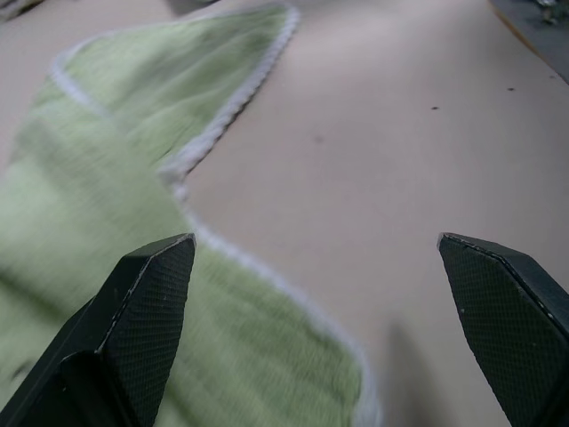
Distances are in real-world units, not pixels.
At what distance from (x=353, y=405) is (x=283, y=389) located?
0.021 metres

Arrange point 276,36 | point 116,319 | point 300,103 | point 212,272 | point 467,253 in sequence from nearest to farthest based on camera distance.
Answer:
point 116,319
point 467,253
point 212,272
point 300,103
point 276,36

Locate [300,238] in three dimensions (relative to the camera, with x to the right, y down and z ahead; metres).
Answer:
(0.007, 0.009, 0.138)

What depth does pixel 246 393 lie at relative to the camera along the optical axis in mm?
106

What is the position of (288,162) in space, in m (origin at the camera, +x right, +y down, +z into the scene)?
(0.003, -0.025, 0.168)

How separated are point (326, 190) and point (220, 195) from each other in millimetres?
50

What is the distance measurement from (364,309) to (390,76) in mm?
134

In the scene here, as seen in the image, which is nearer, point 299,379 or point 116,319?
point 116,319

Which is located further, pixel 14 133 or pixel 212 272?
pixel 14 133

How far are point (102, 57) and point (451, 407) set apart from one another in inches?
14.34

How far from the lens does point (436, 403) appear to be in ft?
0.310

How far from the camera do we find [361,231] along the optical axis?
0.439 feet

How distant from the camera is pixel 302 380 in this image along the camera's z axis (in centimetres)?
10.5

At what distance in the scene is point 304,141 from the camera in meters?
0.174

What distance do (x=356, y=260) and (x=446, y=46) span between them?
14.5 centimetres

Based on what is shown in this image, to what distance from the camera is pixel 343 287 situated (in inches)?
4.77

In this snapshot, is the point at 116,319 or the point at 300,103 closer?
the point at 116,319

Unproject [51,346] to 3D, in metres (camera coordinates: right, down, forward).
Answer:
(-0.039, 0.022, 0.058)

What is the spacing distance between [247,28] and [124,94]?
10.8 centimetres

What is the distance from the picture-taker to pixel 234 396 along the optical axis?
10.6cm

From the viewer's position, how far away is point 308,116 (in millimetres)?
185

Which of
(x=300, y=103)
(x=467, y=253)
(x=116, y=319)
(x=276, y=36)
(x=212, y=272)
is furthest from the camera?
(x=276, y=36)

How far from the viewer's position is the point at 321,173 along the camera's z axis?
15.8 cm
